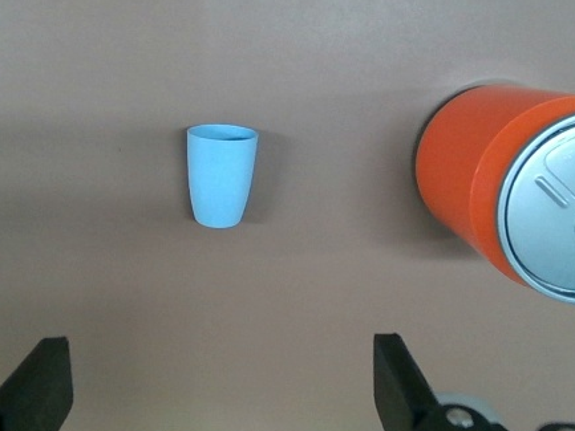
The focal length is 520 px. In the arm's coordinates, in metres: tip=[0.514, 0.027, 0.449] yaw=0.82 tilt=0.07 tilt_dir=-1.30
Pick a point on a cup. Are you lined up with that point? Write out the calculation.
Cup: pixel (222, 150)
Going straight down, the gripper lands at: (257, 144)
Offset right in the image ≈ -0.037 m
Offset up in the image ≈ -0.003 m
Image right, in the arm's axes = (cos(yaw), sin(yaw)) = (cos(0.82), sin(0.82)) = (0.682, 0.731)
Image up, in the arm's axes = (-sin(yaw), cos(yaw)) = (-0.731, 0.682)
Move = offset right * image right + offset up * image up = -0.037 * (0.682, 0.731) + (-0.003) * (-0.731, 0.682) = (-0.023, -0.029) m
Target = tip + move = (0.514, 0.027) + (-0.023, -0.029) = (0.491, -0.002) m
Distance to move = sqrt((-0.023)^2 + (-0.029)^2) = 0.037 m
Lined up (within 0.02 m)? 0.037 >= 0.02, so no
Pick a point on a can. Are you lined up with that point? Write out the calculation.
Can: pixel (555, 183)
Going straight down, the gripper lands at: (257, 144)
Offset right in the image ≈ 0.245 m
Offset up in the image ≈ -0.009 m
Image right, in the arm's axes = (cos(yaw), sin(yaw)) = (cos(0.82), sin(0.82)) = (0.682, 0.731)
Image up, in the arm's axes = (-sin(yaw), cos(yaw)) = (-0.731, 0.682)
Move = offset right * image right + offset up * image up = 0.245 * (0.682, 0.731) + (-0.009) * (-0.731, 0.682) = (0.174, 0.173) m
Target = tip + move = (0.514, 0.027) + (0.174, 0.173) = (0.688, 0.200) m
Distance to move = sqrt(0.174^2 + 0.173^2) = 0.245 m
Lined up (within 0.02 m)? 0.245 >= 0.02, so no
